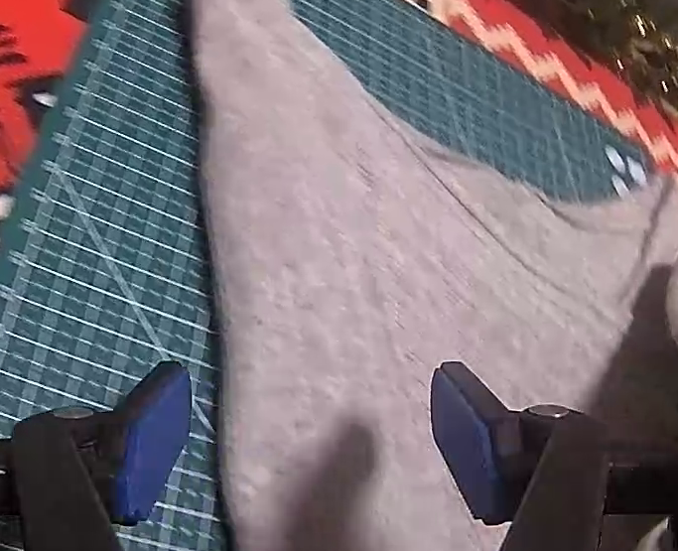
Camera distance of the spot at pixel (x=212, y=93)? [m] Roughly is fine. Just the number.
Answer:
0.22
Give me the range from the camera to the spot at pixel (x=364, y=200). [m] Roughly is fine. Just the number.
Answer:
0.23
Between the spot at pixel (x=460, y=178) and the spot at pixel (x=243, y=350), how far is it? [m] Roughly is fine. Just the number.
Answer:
0.12
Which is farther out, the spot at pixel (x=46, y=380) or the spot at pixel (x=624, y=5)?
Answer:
spot at pixel (x=624, y=5)
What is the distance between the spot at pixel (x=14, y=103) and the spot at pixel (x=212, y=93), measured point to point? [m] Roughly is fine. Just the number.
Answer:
0.06
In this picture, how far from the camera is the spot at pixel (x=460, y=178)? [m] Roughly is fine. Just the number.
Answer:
0.27
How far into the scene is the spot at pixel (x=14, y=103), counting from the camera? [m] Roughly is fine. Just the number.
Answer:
0.20
